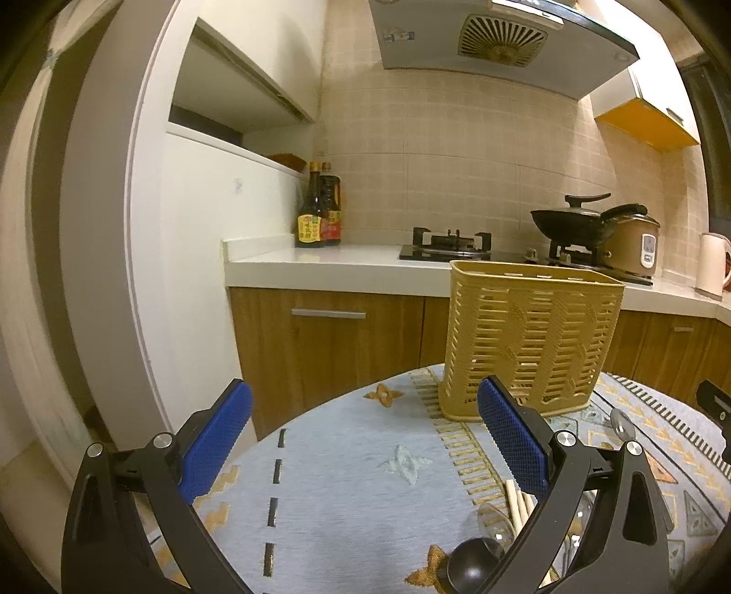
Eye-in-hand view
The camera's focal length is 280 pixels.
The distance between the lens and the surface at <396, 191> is 100 cm.
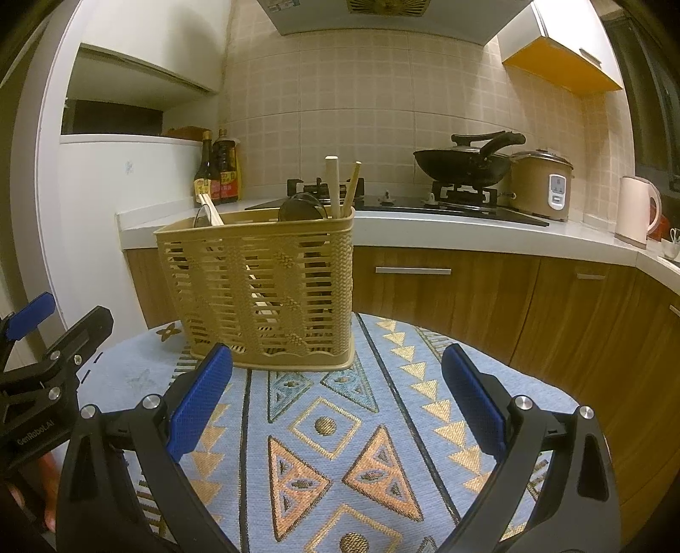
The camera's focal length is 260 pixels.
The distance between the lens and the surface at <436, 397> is 21 cm.
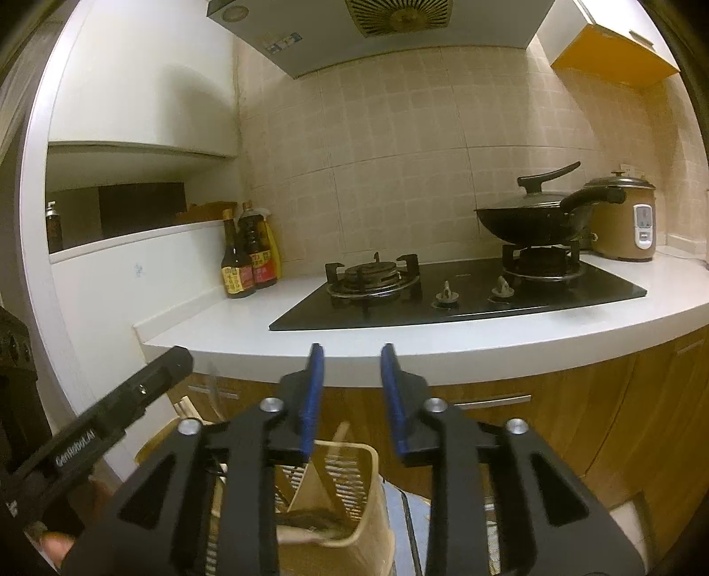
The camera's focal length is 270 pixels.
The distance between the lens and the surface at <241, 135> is 90 cm.
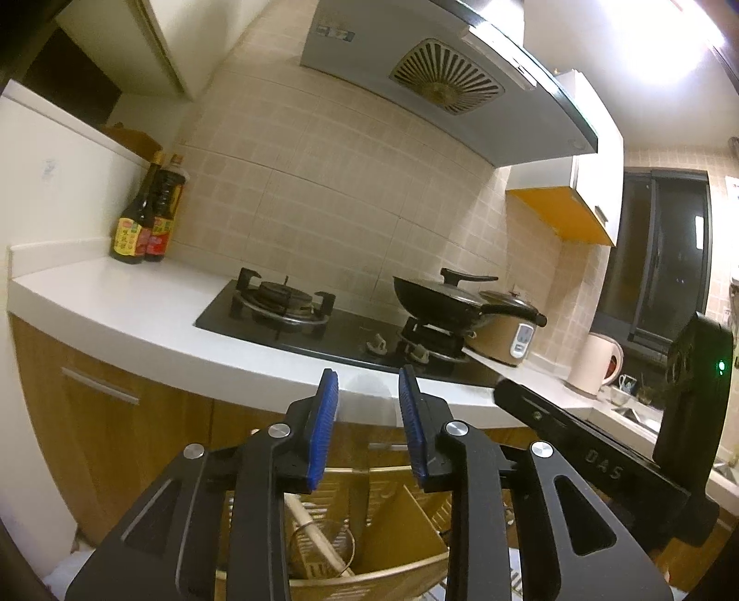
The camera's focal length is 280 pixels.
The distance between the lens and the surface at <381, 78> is 72 cm.
